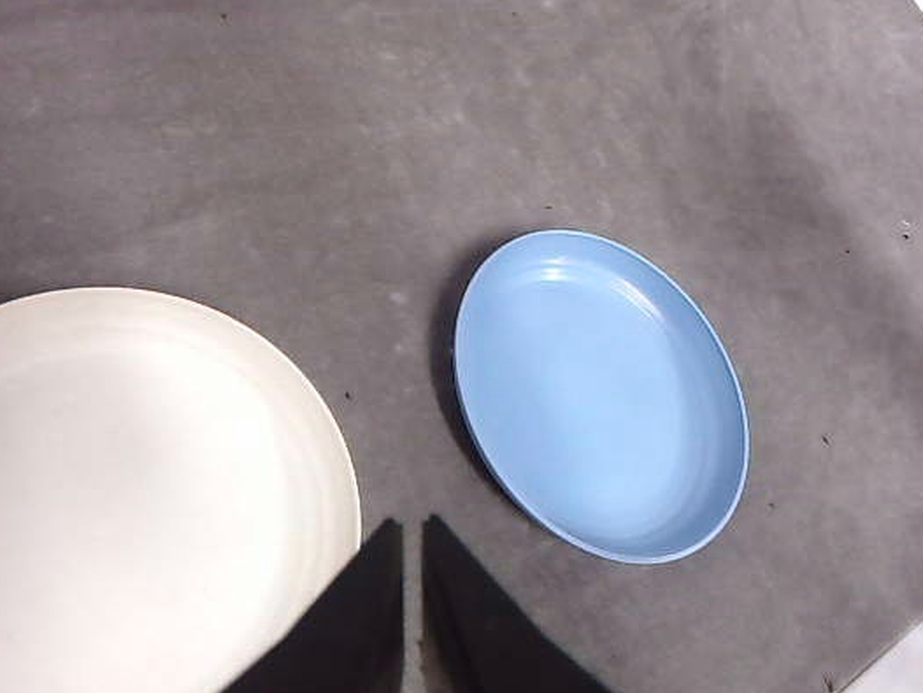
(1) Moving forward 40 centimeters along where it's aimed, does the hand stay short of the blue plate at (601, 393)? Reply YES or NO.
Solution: NO
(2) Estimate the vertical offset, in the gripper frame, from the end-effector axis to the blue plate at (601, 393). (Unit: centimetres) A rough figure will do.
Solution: 12 centimeters down
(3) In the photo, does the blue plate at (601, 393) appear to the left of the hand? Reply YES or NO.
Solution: NO
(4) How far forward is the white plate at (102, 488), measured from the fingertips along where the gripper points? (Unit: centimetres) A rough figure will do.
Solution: around 20 centimeters
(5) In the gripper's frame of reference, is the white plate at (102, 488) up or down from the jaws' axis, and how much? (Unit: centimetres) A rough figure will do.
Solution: 11 centimeters down
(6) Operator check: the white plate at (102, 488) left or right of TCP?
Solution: left
